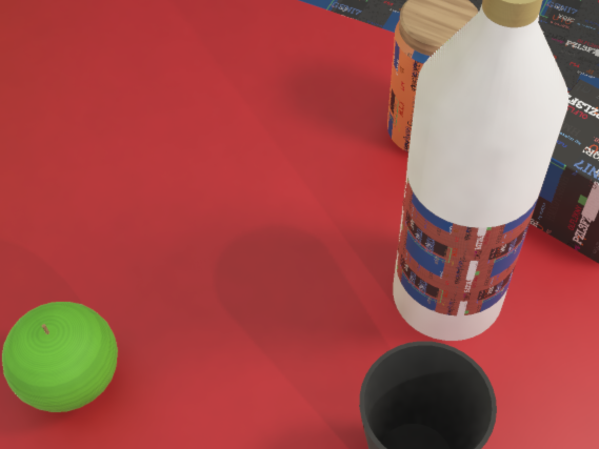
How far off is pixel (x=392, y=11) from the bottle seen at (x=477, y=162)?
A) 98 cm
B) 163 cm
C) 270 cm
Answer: B
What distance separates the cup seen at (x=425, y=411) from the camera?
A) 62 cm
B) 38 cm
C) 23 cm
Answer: A
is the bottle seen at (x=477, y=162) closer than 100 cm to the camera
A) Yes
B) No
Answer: A
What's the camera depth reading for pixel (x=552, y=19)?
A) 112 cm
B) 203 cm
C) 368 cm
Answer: B
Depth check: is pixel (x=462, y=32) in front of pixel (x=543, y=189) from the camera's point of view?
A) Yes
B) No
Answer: A
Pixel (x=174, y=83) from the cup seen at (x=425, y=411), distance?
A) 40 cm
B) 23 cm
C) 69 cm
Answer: A
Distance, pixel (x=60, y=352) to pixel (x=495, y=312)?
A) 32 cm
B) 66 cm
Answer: A
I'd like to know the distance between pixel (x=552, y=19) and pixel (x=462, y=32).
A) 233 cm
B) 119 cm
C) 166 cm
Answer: C
